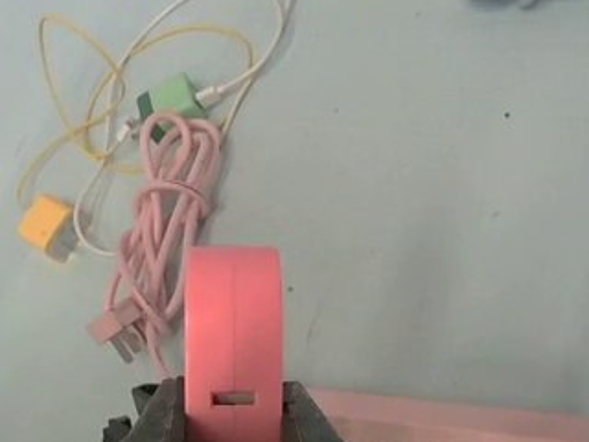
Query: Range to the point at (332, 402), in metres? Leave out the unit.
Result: 0.399
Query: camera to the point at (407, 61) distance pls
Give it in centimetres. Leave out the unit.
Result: 51.5
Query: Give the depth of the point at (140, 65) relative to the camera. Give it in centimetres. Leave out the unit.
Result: 64.0
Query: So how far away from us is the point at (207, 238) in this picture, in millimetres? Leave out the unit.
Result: 517
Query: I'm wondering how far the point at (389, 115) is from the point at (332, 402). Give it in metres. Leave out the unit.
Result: 0.203
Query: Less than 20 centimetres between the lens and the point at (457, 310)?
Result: No.
